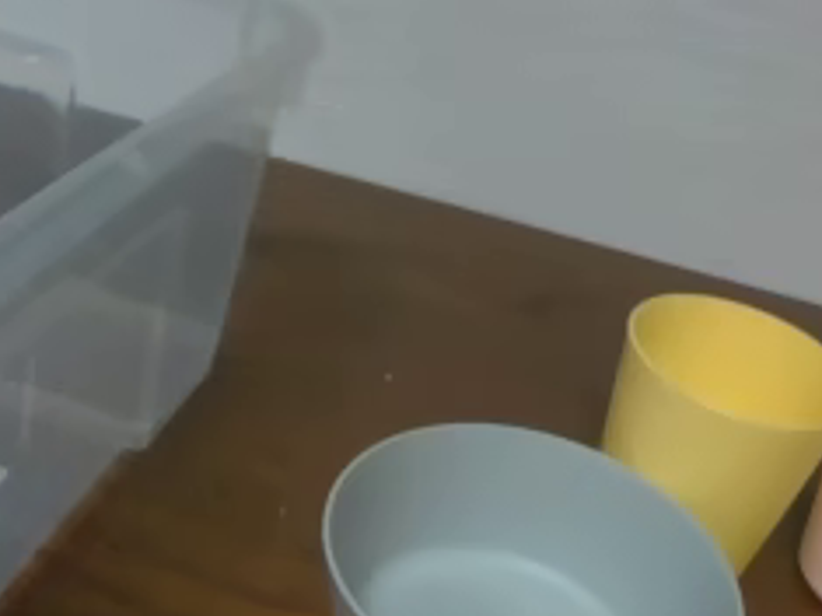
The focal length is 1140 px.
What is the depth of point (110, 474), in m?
0.370
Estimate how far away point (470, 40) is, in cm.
57.2
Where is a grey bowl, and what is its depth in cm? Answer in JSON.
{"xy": [529, 575], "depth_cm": 37.0}
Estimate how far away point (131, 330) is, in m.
0.330
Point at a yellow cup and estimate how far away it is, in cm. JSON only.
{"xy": [729, 348], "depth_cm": 39.3}
